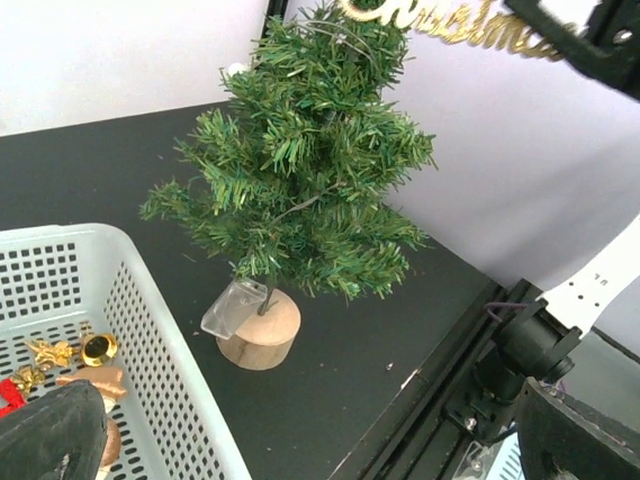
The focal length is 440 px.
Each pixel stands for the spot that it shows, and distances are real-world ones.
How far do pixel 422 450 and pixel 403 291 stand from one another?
258mm

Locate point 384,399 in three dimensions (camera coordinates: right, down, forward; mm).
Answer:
(79, 197, 540)

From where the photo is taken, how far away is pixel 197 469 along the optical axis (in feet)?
1.161

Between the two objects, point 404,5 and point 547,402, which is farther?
point 404,5

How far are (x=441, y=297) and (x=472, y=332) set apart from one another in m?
0.075

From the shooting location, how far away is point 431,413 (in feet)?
1.798

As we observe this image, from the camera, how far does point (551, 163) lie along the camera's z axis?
756 mm

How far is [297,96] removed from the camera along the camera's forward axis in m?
0.332

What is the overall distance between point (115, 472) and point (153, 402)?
0.066m

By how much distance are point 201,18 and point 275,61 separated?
63.6 cm

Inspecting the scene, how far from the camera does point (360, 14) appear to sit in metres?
0.252

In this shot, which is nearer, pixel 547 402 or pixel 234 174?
pixel 547 402

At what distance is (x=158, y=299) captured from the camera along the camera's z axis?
1.356ft

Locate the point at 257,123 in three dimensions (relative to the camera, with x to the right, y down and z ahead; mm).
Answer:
(-47, -88, 333)

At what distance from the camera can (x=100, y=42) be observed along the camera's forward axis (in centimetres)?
72.3

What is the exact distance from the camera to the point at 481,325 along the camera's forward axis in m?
0.710

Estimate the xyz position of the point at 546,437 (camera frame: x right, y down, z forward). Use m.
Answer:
(0.043, 0.037, 0.082)

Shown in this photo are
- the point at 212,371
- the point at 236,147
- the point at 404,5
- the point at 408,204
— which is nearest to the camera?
the point at 404,5

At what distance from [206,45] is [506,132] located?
1.975ft

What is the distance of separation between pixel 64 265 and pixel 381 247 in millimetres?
331

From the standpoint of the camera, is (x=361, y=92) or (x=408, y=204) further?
(x=408, y=204)

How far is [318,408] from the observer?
503 millimetres

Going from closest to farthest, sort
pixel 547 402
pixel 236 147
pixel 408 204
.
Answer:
pixel 547 402 → pixel 236 147 → pixel 408 204
